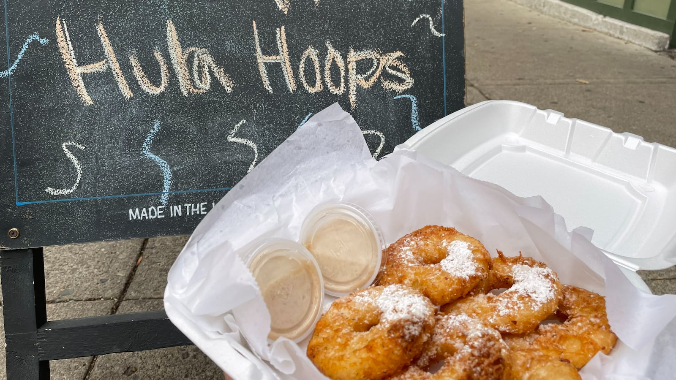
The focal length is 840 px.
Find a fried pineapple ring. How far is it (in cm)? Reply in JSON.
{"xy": [517, 298], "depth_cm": 55.0}
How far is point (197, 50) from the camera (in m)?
0.73
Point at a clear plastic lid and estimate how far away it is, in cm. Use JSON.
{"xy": [289, 287], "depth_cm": 54.6}
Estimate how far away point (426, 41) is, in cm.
75.2
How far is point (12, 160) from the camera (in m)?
0.71
